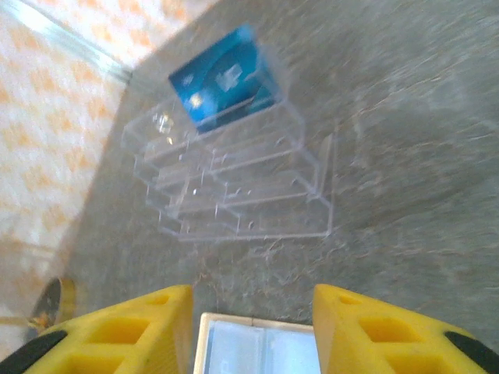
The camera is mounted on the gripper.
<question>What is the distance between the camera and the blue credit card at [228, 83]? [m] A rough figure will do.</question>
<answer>0.22 m</answer>
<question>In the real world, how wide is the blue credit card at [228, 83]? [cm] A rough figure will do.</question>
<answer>5 cm</answer>
